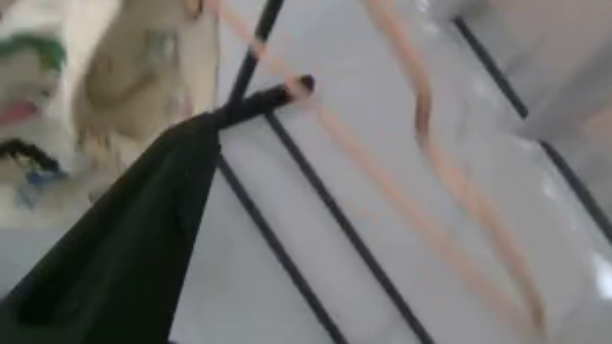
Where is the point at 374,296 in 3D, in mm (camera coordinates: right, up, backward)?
(131, -235, -1205)

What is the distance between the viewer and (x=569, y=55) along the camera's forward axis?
4.563ft

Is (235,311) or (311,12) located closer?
(235,311)

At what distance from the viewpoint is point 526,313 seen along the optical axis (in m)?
1.290

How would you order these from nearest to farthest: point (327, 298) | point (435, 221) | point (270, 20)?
point (270, 20)
point (327, 298)
point (435, 221)

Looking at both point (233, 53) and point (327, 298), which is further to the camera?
point (233, 53)

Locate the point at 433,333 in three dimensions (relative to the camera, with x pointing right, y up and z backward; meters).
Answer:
(0.244, -0.310, -1.207)

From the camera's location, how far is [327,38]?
57.85 inches

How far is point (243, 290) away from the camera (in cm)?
113.9

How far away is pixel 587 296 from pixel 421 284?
42.1cm

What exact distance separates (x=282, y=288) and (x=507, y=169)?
0.633 m

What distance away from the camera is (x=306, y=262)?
1.194m

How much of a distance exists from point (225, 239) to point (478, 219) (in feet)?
1.806

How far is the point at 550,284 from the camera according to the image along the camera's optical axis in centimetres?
134.4

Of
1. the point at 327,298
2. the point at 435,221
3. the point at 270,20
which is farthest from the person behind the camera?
the point at 435,221

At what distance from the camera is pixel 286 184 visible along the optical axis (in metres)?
1.260

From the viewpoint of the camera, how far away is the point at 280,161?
127.8 centimetres

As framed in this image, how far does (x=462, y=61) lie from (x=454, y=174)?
1.125 ft

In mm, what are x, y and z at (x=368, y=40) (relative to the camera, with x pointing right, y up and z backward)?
(151, 316, -1504)

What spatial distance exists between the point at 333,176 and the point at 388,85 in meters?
0.294

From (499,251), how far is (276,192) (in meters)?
0.501

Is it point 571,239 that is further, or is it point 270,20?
point 571,239

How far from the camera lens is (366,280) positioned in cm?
121.6
